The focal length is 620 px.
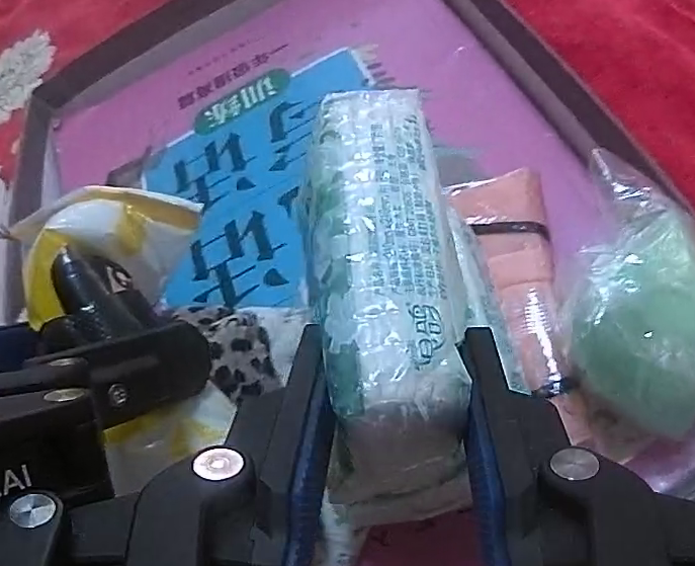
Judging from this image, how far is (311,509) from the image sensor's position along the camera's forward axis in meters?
0.08

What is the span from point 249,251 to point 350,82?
0.283ft

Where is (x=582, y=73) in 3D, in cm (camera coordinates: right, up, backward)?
(8.5, 7.5, -20.7)

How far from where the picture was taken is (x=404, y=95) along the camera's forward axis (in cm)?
13.4

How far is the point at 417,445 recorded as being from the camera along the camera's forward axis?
0.341ft

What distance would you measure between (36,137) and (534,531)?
30.9 centimetres

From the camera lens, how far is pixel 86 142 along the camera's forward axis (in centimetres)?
30.4

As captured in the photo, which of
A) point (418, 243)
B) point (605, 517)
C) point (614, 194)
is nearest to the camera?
point (605, 517)

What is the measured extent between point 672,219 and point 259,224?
15.3 centimetres

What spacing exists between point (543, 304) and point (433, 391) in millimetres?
77

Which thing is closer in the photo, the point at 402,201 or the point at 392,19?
the point at 402,201

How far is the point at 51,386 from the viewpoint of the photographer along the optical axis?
10.5 centimetres

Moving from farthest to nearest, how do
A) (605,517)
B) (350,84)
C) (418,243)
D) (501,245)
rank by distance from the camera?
(350,84) > (501,245) > (418,243) > (605,517)

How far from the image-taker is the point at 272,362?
6.43 inches

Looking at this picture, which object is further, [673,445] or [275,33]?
[275,33]

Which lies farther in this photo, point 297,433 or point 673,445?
point 673,445

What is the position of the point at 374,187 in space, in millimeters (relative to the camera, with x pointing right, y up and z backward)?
(5, 18, -118)

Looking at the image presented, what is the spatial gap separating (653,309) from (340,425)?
7.0 cm

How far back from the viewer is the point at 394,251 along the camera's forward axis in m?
0.11

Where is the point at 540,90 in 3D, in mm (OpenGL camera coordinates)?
(70, 69, -212)

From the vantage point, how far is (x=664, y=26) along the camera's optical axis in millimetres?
210

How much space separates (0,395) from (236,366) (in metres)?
0.07

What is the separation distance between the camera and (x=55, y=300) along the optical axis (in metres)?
0.15
